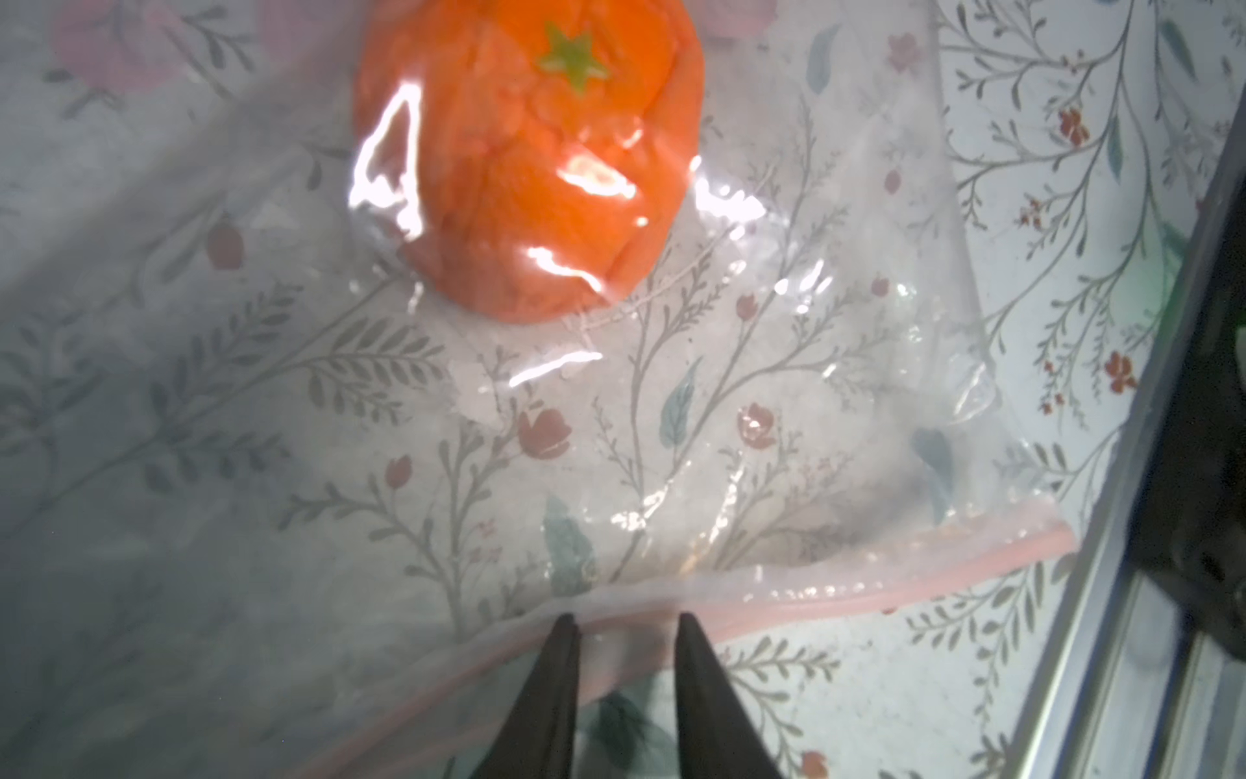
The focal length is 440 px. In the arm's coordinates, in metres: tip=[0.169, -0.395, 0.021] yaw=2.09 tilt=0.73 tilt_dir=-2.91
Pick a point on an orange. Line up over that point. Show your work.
Orange: at (534, 160)
Spot straight below the gripper: (616, 627)
Gap right in the picture ≈ -0.024 m
Gap up in the picture ≈ 0.081 m
Picture right, in the arm's axes = (cos(yaw), sin(yaw)) = (cos(2.09), sin(2.09)) = (-0.496, 0.868)
Picture up, in the arm's axes = (-sin(yaw), cos(yaw)) = (-0.868, -0.496)
Move = gap right × picture right + gap up × picture up = -0.024 × (-0.496, 0.868) + 0.081 × (-0.868, -0.496) = (-0.058, -0.061) m
Target = tip + move = (0.169, -0.395) + (-0.058, -0.061) = (0.111, -0.456) m
Distance to move = √((-0.058)² + (-0.061)²) = 0.084 m
Lined up before the move (within 0.02 m)? 0.084 ≥ 0.02, so no
